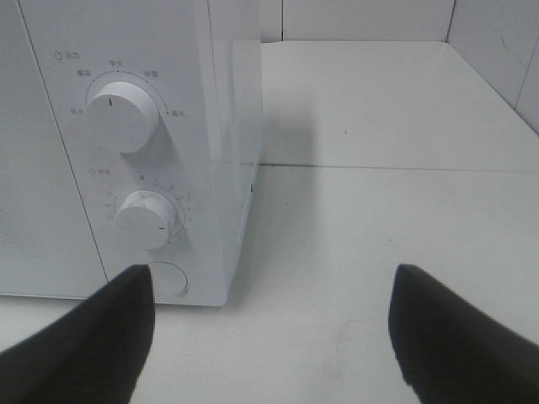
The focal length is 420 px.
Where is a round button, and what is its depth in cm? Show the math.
Pixel: (122, 114)
Edges: (97, 142), (146, 93)
Size in pixels = sqrt((146 - 97)^2 + (142 - 93)^2) = 69 px
Physical size ≈ 4.1 cm
Distance from the camera = focal length * physical size / size in pixels = 420 * 4.1 / 69 = 25.0 cm
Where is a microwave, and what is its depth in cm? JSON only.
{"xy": [131, 97], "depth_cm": 23.0}
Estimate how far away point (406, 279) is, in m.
0.11
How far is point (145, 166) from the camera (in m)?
0.27
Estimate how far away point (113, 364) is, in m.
0.10
